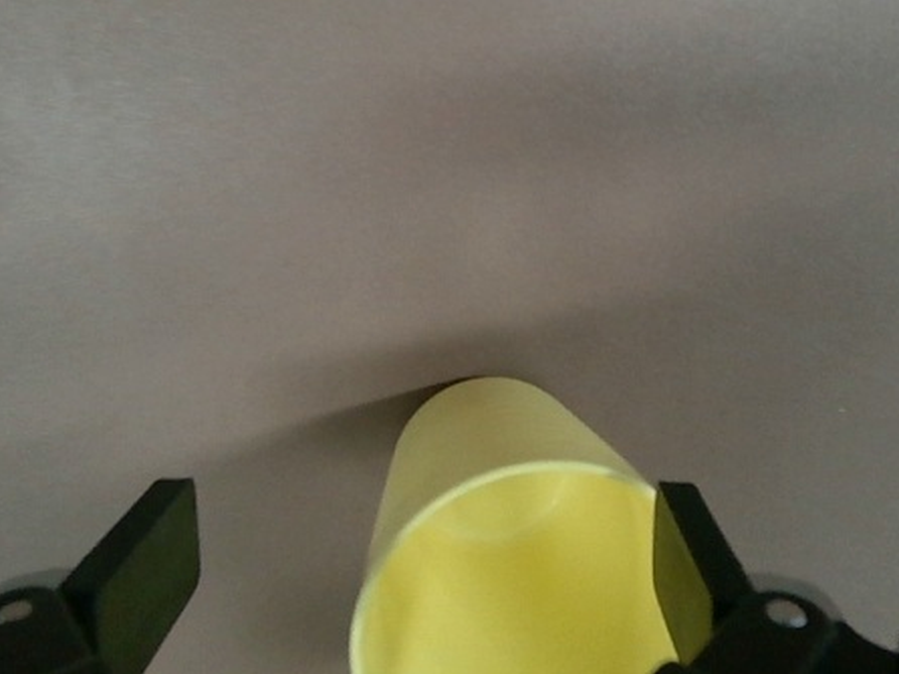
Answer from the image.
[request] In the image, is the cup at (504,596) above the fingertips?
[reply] no
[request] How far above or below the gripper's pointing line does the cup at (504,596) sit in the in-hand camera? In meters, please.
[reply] down by 0.040 m
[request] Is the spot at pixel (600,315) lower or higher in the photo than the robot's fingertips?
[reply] higher
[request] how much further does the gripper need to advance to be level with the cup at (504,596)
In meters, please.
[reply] 0.042 m
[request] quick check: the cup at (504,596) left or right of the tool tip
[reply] right
